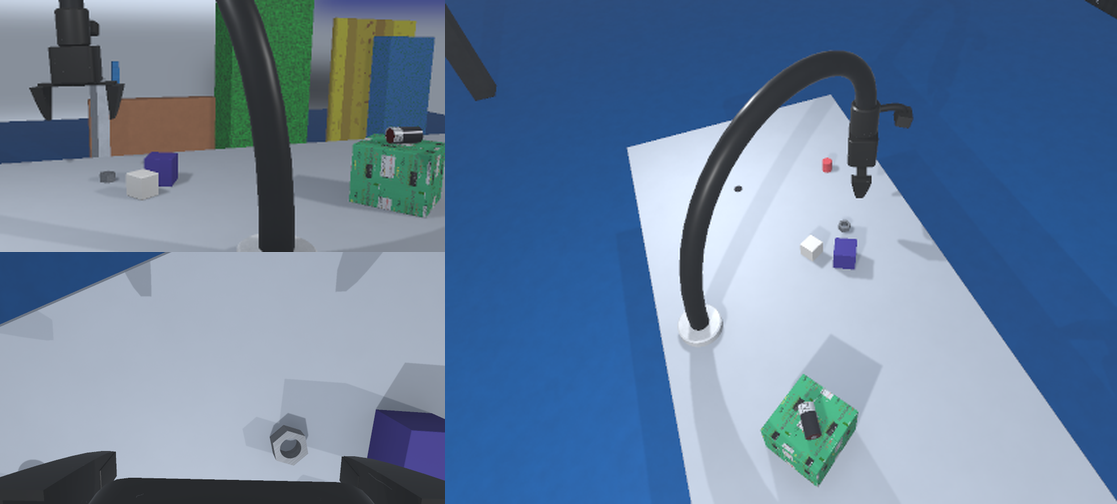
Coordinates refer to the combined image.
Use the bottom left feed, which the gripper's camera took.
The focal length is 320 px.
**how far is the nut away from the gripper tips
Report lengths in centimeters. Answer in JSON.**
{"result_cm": 11.7}

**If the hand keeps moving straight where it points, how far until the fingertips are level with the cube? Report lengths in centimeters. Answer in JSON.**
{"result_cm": 6.0}

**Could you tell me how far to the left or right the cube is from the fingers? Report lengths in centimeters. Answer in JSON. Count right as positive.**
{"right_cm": 12.3}

